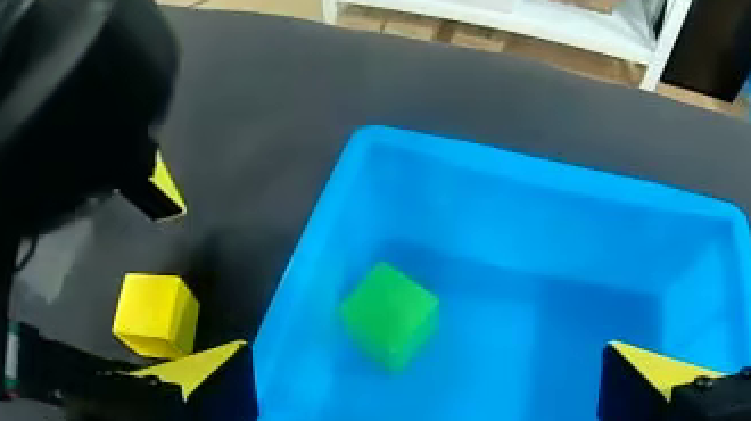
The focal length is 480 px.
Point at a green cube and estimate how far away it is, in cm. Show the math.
Position in the image: (388, 312)
Opposite edges: (362, 349), (415, 283)
Size in the image = sqrt((415 - 362)^2 + (349 - 283)^2) = 85 px
Physical size: about 3.4 cm
Depth = focal length * physical size / size in the image = 480 * 3.4 / 85 = 19.2 cm
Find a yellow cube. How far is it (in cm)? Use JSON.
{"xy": [153, 322], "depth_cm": 17.1}
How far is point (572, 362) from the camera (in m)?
0.201
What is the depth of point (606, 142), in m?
0.299
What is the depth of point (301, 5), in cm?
162.1
